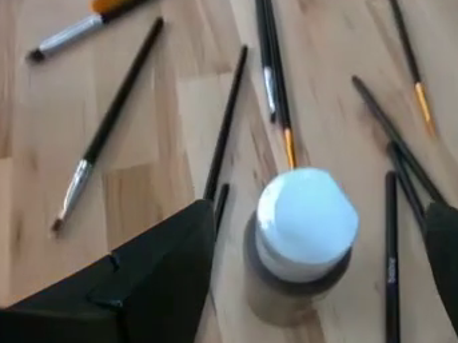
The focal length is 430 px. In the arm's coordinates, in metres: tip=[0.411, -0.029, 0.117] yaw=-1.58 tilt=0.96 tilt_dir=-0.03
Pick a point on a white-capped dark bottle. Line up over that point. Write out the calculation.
White-capped dark bottle: pixel (302, 238)
Where the gripper would land: (322, 232)
Offset right in the image ≈ -0.005 m
Offset up in the image ≈ -0.001 m
Image right, in the arm's axes = (cos(yaw), sin(yaw)) = (cos(-1.58), sin(-1.58)) = (-0.009, -1.000)
Image up, in the arm's axes = (-sin(yaw), cos(yaw)) = (1.000, -0.009)
Move = offset right * image right + offset up * image up = -0.005 * (-0.009, -1.000) + (-0.001) * (1.000, -0.009) = (-0.001, 0.005) m
Goal = tip + move = (0.411, -0.029) + (-0.001, 0.005) = (0.410, -0.024) m
Distance to move = sqrt((-0.001)^2 + 0.005^2) = 0.005 m
Lined up before the move (within 0.02 m)? 0.005 < 0.02, so yes
